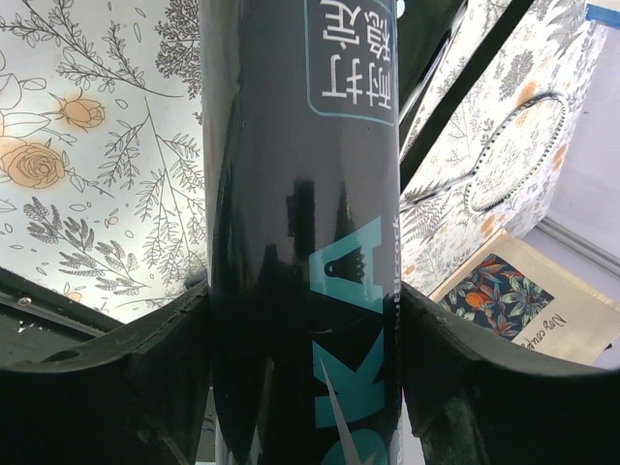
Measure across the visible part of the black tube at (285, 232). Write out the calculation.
Real size ≈ 5.6 cm
Edge pixels: (209, 233), (398, 231)
Size in pixels = √((398 − 209)² + (233 − 231)²) = 189 px
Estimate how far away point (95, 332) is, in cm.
29.6
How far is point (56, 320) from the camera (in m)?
0.27
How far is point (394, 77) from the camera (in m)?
0.11
